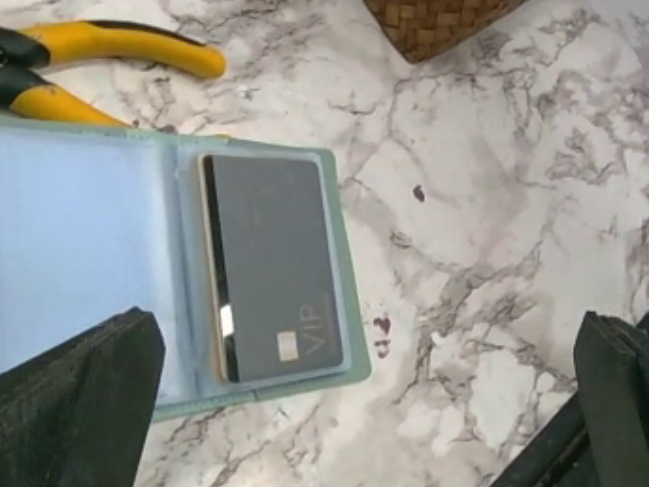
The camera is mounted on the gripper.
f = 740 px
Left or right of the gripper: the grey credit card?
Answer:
Left.
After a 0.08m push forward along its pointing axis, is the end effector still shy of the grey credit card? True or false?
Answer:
True.
